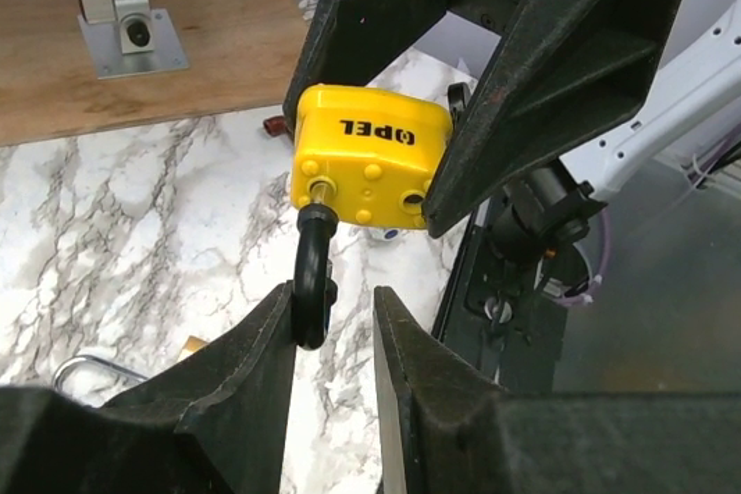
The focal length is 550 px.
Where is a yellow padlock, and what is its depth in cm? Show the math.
Position in the image: (371, 144)
Endpoints: (295, 138), (434, 173)
Size in the image = √((434 − 295)² + (173 − 138)²) = 143 px
True size ≈ 4.0 cm
Distance from the camera = focal length × true size / size in the image = 550 × 4.0 / 143 = 15.4 cm
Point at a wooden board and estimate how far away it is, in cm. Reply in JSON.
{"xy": [0, 63], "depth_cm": 55.7}
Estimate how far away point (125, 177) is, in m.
0.543
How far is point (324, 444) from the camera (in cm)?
46.3
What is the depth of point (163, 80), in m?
0.604
